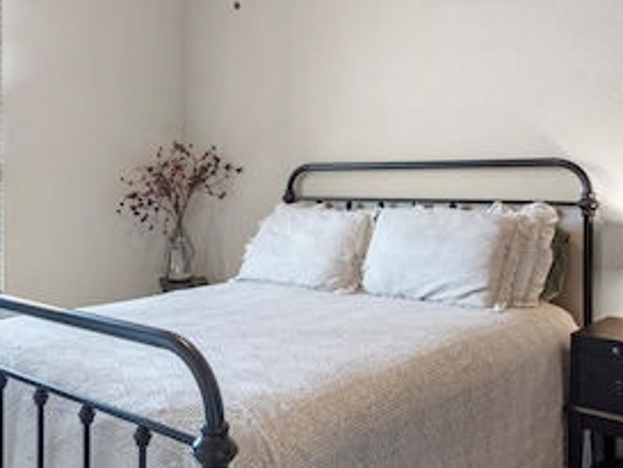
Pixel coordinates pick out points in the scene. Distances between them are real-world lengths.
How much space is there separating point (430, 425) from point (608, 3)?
77.6 inches

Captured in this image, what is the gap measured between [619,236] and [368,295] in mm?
1025

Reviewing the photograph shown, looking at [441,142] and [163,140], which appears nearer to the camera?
[441,142]

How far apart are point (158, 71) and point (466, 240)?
2.31m

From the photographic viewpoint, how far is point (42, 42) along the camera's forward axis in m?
3.50

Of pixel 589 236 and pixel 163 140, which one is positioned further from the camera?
pixel 163 140

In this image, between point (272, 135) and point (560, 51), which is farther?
point (272, 135)

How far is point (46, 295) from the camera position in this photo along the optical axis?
363cm

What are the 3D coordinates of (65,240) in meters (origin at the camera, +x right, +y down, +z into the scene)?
(-1.35, 0.03, 3.70)

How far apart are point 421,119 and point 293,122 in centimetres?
78

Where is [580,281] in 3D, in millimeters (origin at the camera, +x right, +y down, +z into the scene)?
(1092, 184, 3029)

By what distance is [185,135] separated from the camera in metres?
4.36

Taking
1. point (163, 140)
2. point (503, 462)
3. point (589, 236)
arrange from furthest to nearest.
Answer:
1. point (163, 140)
2. point (589, 236)
3. point (503, 462)

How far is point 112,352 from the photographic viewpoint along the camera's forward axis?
1.83 m

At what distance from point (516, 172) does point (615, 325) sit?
0.77 metres

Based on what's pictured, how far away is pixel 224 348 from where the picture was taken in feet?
6.51

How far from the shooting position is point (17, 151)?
11.2 feet

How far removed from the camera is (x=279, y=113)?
12.8 ft

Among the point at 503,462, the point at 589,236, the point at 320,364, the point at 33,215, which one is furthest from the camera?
the point at 33,215

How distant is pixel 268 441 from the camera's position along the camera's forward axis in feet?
4.74

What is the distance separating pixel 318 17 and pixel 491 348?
7.02ft

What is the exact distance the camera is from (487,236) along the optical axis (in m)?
2.81

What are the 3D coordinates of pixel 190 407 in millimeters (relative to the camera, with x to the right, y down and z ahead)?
(-261, 363, 1491)
